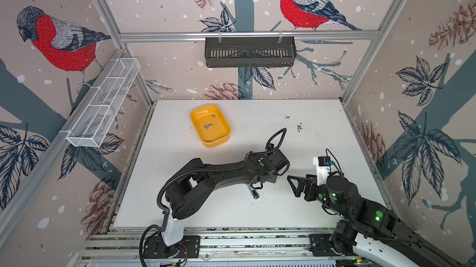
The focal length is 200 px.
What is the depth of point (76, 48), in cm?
73.5
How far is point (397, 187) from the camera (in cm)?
86.3
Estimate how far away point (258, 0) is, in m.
0.863
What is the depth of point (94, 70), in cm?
84.9
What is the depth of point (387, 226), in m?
0.500
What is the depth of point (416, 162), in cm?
75.6
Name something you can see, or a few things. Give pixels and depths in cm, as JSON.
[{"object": "aluminium base rail", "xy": [259, 252], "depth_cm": 73.8}, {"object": "white wire mesh basket", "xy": [103, 98], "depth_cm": 81.3}, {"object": "aluminium top crossbar", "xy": [122, 34], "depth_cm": 93.8}, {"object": "yellow plastic tray", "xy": [213, 129], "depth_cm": 110.2}, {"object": "black hanging wire basket", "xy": [229, 51], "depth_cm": 108.0}]
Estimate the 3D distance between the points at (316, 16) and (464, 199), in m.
0.820
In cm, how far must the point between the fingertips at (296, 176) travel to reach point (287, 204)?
18.0
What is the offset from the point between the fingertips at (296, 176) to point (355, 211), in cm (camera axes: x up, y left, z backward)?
-3.1, -9.0, 21.1
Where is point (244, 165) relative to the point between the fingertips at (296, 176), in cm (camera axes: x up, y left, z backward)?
7.4, 19.5, 14.4
